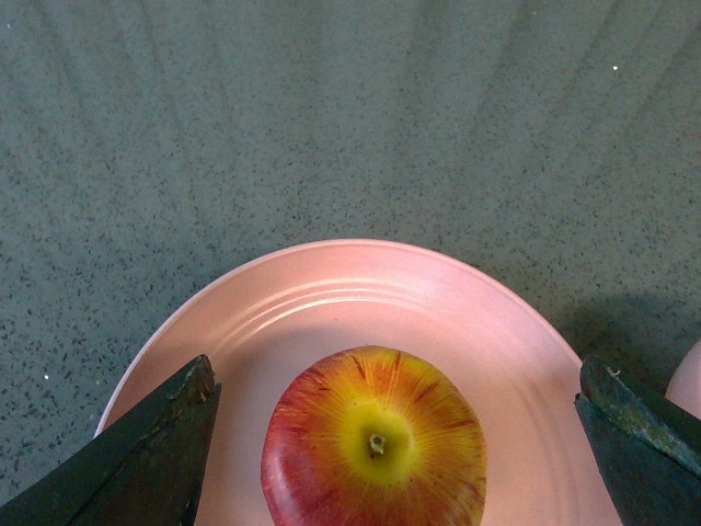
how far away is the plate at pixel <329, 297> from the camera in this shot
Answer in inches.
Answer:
Depth: 8.4 in.
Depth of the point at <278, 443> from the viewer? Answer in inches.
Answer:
Looks like 4.8 in.
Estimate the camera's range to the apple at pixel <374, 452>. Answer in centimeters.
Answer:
12.0 cm.
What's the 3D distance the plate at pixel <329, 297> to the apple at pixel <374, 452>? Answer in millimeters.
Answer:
~102 mm
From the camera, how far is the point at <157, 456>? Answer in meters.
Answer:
Maybe 0.075 m.
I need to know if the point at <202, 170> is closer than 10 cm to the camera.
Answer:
no
